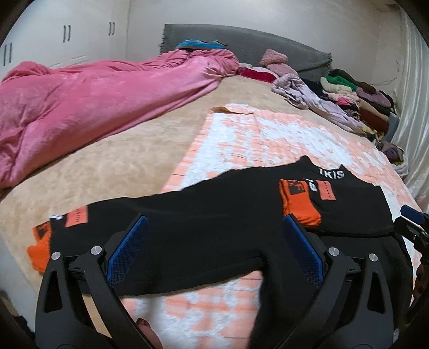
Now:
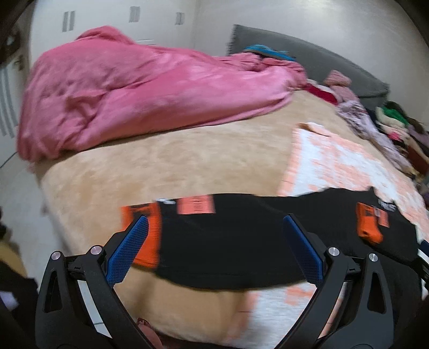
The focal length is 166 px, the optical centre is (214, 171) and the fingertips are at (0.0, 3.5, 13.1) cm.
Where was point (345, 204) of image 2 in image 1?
[260, 185]
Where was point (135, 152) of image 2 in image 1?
[49, 178]
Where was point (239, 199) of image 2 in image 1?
[111, 204]
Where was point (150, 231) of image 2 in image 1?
[46, 245]
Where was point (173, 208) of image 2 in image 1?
[60, 222]
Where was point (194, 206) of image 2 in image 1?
[76, 218]
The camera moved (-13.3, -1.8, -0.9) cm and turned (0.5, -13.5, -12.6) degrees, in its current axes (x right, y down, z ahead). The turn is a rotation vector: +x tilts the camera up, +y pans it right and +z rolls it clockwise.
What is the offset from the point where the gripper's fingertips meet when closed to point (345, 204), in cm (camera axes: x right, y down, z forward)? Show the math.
Same point in image 1: (260, 185)
Lens distortion: too large to triangulate
Estimated depth: about 23.3 cm
Right of the camera: about 24.6 cm
Down from the camera: about 6.3 cm
From the fingertips = (right, down, depth) - fingertips = (24.6, 6.3, 23.3) - (0.0, 3.5, 13.1) = (24.6, 2.8, 10.2) cm
Between the fingers? no
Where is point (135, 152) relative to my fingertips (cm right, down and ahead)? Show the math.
Same point in image 1: (49, 178)
Lens distortion: too large to triangulate
Estimated depth: about 30.6 cm
Right of the camera: about -15.9 cm
Down from the camera: about -3.7 cm
From the fingertips = (right, down, depth) - fingertips = (-15.9, -3.7, 30.6) - (0.0, 3.5, 13.1) = (-15.9, -7.2, 17.5) cm
Between the fingers? no
